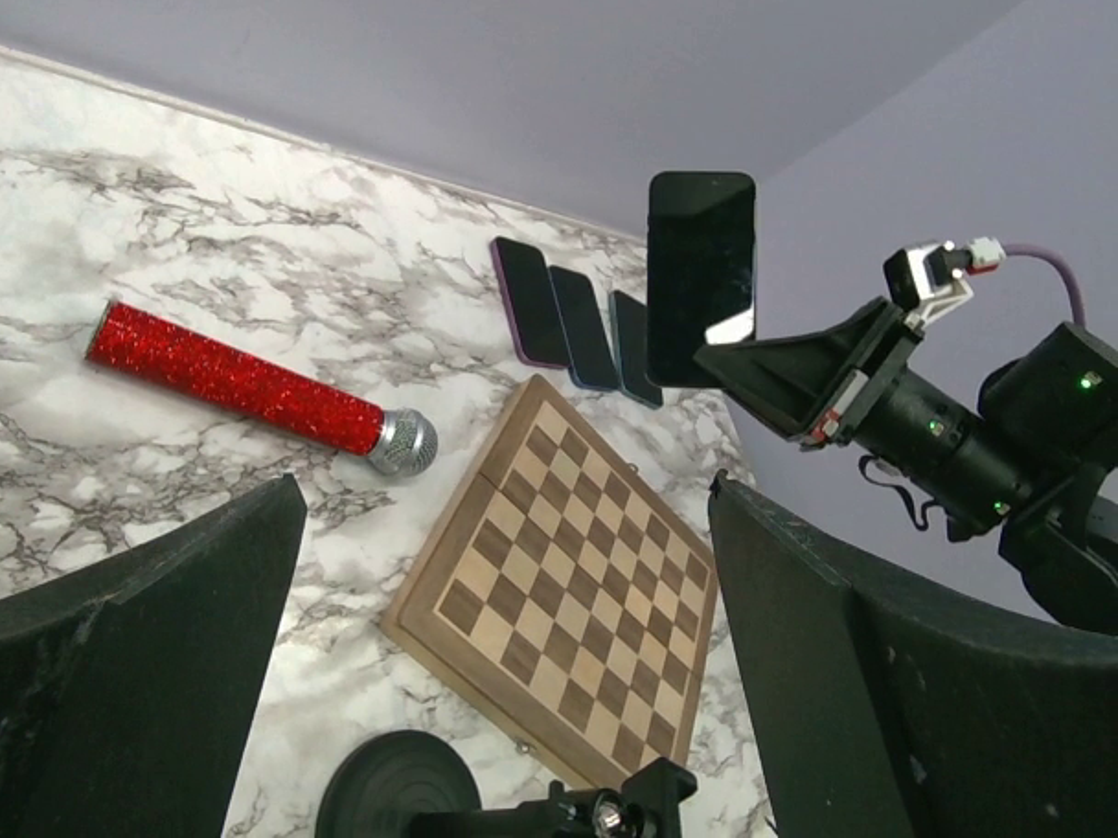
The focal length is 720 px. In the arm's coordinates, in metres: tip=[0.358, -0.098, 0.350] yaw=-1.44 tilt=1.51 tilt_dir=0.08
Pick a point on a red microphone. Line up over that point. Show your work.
Red microphone: at (135, 342)
Where the gripper would land: (82, 738)
Error right in the picture: about -0.050 m (as if seen from straight overhead; perspective puts the point's pixel right of the landing spot)
Error up in the picture: about 0.202 m
Picture right, in the arm's axes = (cos(yaw), sin(yaw)) = (cos(-1.44), sin(-1.44)) = (0.130, -0.991)
Picture up, in the arm's axes = (-sin(yaw), cos(yaw)) = (0.991, 0.130)
Move = error right * picture right + error up * picture up = -0.050 * (0.130, -0.991) + 0.202 * (0.991, 0.130) = (0.194, 0.076) m
New position = tip + move = (0.358, -0.098) + (0.194, 0.076) = (0.552, -0.022) m
Length of the move = sqrt(0.194^2 + 0.076^2) = 0.208 m
Lined up before the move (within 0.02 m)? 0.208 >= 0.02, so no
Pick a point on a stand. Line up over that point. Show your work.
Stand: at (405, 787)
Where the gripper would land: (82, 738)
Error right in the picture: about 0.178 m
Error up in the picture: about -0.006 m
Picture right, in the arm's axes = (cos(yaw), sin(yaw)) = (cos(-1.44), sin(-1.44)) = (0.130, -0.991)
Picture up, in the arm's axes = (-sin(yaw), cos(yaw)) = (0.991, 0.130)
Move = error right * picture right + error up * picture up = 0.178 * (0.130, -0.991) + (-0.006) * (0.991, 0.130) = (0.017, -0.177) m
New position = tip + move = (0.358, -0.098) + (0.017, -0.177) = (0.375, -0.275) m
Length of the move = sqrt(0.017^2 + (-0.177)^2) = 0.178 m
Lined up before the move (within 0.02 m)? 0.178 >= 0.02, so no
